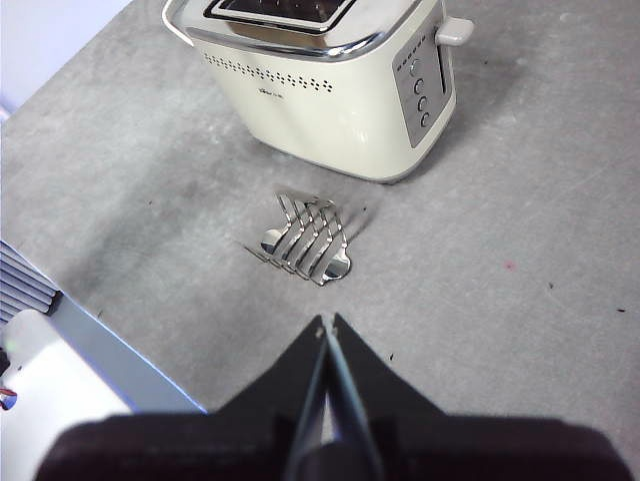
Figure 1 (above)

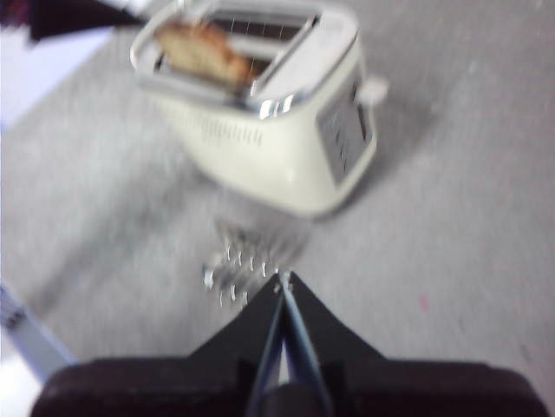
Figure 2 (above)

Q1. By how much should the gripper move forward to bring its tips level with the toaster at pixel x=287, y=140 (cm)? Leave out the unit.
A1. 25.5

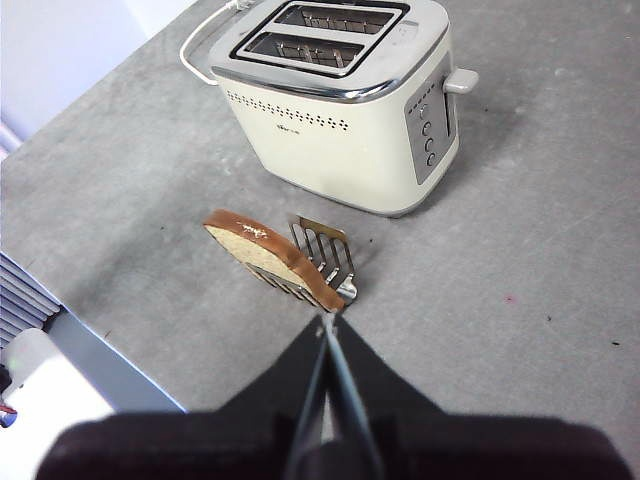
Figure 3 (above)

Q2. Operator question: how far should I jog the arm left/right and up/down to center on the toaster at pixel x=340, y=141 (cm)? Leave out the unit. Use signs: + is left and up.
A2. [-1.2, 0.2]

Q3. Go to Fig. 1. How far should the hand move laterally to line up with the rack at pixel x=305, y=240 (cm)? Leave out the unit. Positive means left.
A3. 2.5

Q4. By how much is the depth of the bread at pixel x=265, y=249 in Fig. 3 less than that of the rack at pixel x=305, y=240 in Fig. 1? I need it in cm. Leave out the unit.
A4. 12.6

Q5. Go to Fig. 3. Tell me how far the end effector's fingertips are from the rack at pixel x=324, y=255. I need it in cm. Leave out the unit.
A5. 38.4

